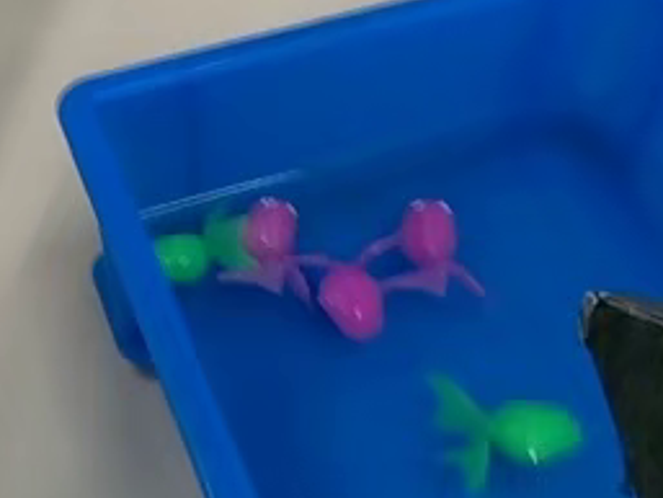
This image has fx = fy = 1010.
Question: How much distance separates the camera from the spot at pixel [47, 63]?
[1] 0.376 m
[2] 0.173 m
[3] 0.815 m
[4] 1.769 m
Answer: 1

Question: Which would the camera see as farther away: the spot at pixel [16, 114] or the spot at pixel [158, 187]?
[1] the spot at pixel [158, 187]
[2] the spot at pixel [16, 114]
Answer: 2

Question: If you measured straight from the spot at pixel [457, 300] to the spot at pixel [16, 114] with a ruler, what would you get?
[1] 0.325 m
[2] 0.617 m
[3] 0.171 m
Answer: 3

Question: What is the distance between the camera and the spot at pixel [179, 99]?
[1] 0.056 m
[2] 0.097 m
[3] 0.166 m
[4] 0.285 m
Answer: 4

Question: Please tell me the depth of the spot at pixel [457, 300] as seen from the camera.
[1] 0.175 m
[2] 0.301 m
Answer: 2

